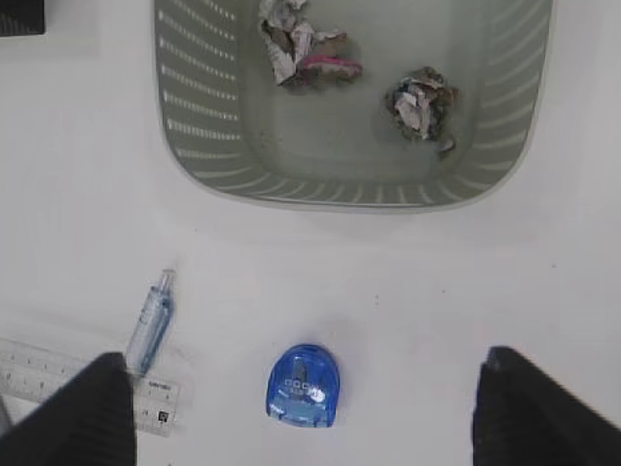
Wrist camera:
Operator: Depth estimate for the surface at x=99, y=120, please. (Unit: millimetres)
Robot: 366 mm
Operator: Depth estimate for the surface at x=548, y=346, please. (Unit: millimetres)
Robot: 333 mm
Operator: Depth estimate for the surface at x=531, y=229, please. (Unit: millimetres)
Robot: 334 mm
